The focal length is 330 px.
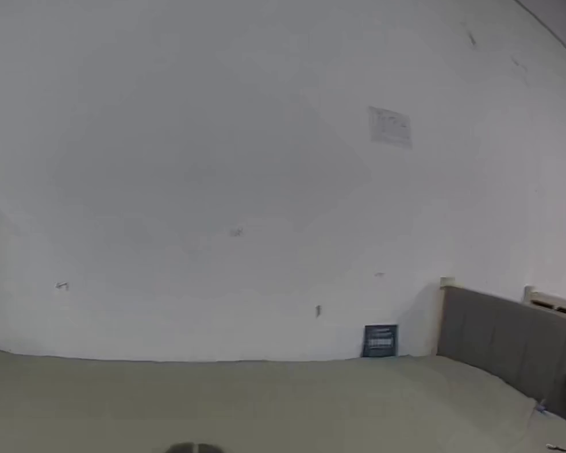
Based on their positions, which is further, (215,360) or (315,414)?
(215,360)

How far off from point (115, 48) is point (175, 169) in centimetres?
57.9

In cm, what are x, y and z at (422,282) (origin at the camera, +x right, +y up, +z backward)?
(63.3, -21.6, -139.9)

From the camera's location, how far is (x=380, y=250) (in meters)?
1.341

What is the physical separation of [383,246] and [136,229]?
971mm

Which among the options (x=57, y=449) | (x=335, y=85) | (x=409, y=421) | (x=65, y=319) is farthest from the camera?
(x=335, y=85)

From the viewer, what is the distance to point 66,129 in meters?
1.013

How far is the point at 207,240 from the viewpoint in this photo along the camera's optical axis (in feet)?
3.739

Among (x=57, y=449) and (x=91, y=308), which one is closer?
(x=57, y=449)

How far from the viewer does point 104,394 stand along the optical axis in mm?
679

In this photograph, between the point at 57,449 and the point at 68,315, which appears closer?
the point at 57,449

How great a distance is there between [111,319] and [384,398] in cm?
95.8

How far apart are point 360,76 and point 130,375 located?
148.0 cm

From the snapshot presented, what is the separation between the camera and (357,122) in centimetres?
134.3

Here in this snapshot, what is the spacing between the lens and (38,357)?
84.6cm

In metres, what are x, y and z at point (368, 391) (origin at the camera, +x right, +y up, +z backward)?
(0.282, -0.476, -0.895)

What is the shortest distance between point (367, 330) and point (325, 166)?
681mm

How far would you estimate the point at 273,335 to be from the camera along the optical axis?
46.79 inches

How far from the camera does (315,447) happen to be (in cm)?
57.7

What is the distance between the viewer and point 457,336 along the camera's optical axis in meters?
1.203

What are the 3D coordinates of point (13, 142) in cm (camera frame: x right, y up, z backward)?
(-97.8, 40.0, -94.6)

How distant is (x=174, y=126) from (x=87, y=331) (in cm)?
82.9

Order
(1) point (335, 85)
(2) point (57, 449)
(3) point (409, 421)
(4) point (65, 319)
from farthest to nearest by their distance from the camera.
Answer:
1. (1) point (335, 85)
2. (4) point (65, 319)
3. (3) point (409, 421)
4. (2) point (57, 449)
